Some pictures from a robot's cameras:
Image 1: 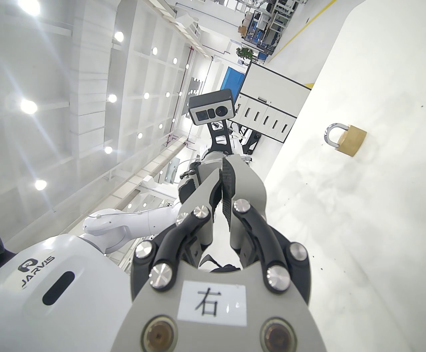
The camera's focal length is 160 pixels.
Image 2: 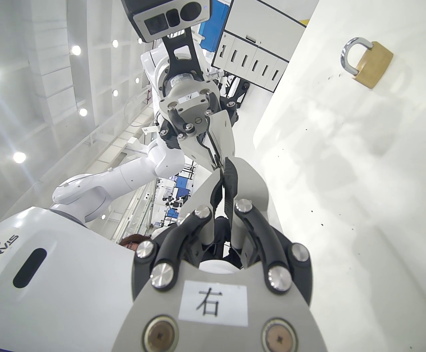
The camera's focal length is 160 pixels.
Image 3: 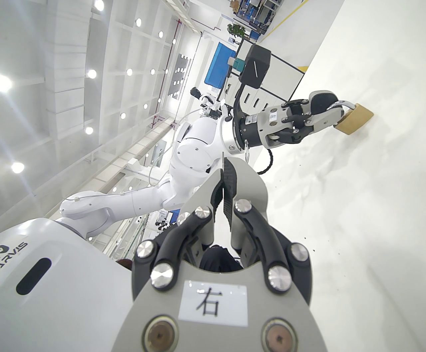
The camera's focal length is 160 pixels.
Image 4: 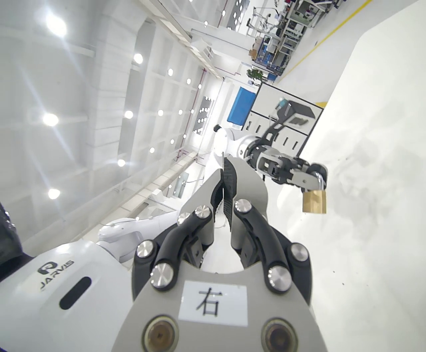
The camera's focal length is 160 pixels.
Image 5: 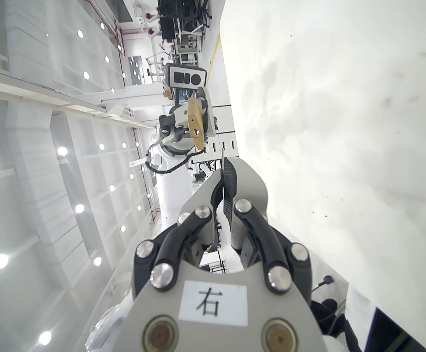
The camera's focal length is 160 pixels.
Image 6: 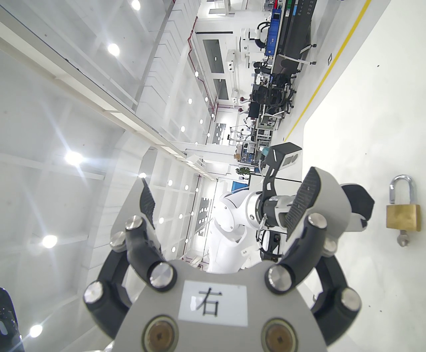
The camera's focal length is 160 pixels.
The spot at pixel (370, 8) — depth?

roughly 1.259 m

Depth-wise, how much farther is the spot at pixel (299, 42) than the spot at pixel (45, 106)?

roughly 0.586 m

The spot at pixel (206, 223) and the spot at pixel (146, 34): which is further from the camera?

the spot at pixel (206, 223)

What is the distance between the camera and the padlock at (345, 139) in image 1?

roughly 0.245 m

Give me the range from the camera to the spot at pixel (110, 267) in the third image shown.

roughly 0.350 m

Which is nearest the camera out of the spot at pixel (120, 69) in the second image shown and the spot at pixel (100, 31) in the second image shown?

the spot at pixel (100, 31) in the second image shown

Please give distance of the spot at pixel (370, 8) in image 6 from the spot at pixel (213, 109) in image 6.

roughly 5.542 m

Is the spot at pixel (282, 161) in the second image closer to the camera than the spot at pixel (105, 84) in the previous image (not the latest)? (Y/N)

Y

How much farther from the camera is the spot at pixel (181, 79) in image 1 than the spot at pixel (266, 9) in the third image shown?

1.576 m

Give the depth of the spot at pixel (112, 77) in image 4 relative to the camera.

roughly 3.048 m

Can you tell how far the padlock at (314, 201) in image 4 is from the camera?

roughly 0.226 m

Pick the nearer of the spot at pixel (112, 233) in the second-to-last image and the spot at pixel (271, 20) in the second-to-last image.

the spot at pixel (271, 20) in the second-to-last image

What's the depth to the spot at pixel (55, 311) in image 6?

roughly 2.370 m

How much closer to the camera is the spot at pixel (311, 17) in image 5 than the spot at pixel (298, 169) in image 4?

0.107 m

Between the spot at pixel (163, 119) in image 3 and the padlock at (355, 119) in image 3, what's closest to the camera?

the padlock at (355, 119) in image 3

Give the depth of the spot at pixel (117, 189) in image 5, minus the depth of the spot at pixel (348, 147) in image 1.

4.401 m

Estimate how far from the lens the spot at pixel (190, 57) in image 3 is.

roughly 5.374 m

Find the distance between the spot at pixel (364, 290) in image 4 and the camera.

roughly 0.193 m

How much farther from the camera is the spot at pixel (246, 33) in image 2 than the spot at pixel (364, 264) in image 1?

1.388 m

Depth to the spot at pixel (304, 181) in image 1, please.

roughly 0.362 m

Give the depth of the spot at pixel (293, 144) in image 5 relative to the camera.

roughly 0.260 m

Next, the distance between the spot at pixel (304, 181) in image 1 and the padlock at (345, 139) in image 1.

roughly 0.138 m

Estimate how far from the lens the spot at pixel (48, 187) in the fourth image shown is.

roughly 2.758 m

